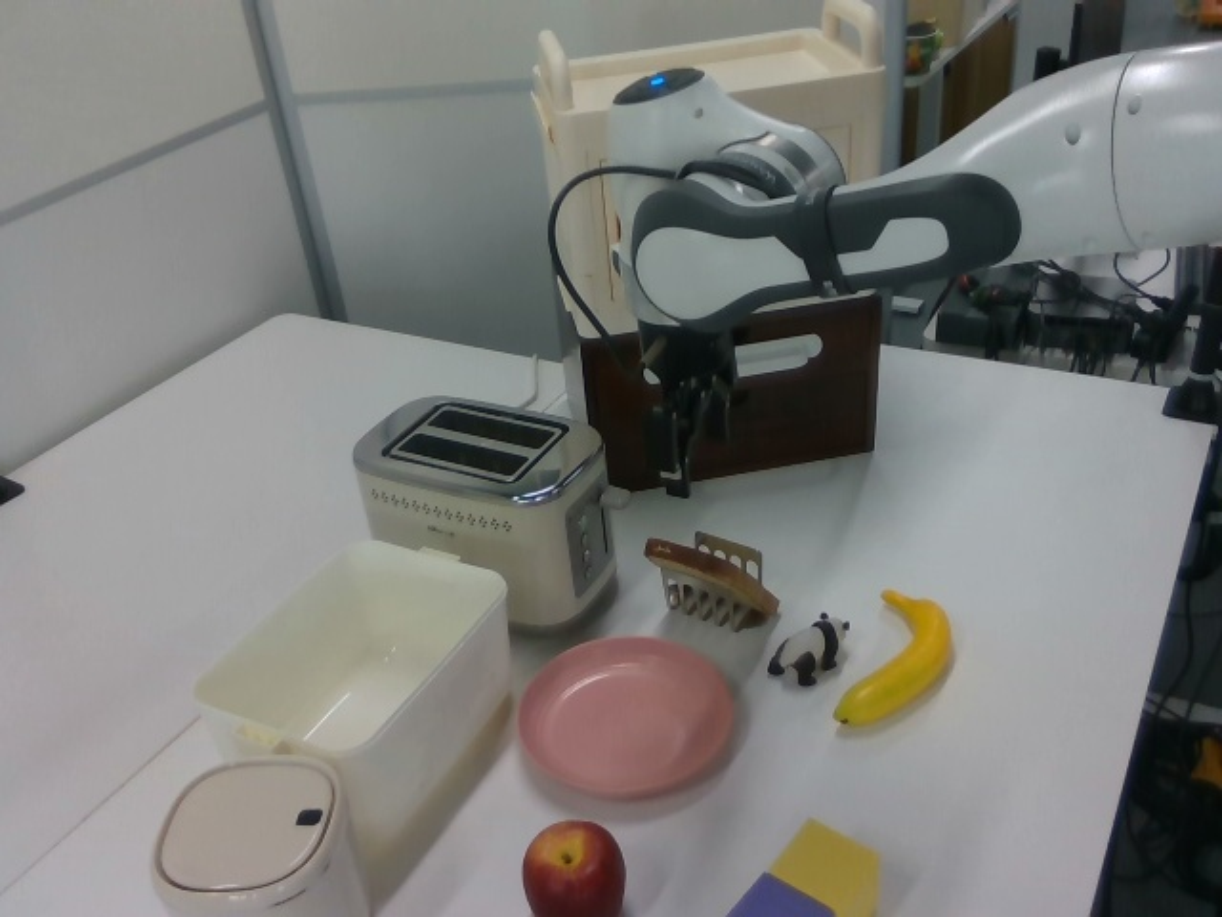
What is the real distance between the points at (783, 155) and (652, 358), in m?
0.219
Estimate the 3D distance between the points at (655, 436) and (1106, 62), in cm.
43.6
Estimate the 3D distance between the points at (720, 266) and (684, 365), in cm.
20.7
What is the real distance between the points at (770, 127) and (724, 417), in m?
0.312
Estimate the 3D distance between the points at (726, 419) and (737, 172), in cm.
32.8
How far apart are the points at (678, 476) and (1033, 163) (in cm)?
42.7
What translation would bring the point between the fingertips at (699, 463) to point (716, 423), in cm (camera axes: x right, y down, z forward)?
1.7, -3.7, 2.1
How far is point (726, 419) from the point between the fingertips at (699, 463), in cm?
4.9
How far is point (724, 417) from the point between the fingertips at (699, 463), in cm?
5.0
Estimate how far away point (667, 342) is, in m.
0.933
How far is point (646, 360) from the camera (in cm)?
96.5
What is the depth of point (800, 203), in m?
0.707
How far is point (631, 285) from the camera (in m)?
0.916
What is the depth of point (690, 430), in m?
0.975
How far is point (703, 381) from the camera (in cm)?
99.1
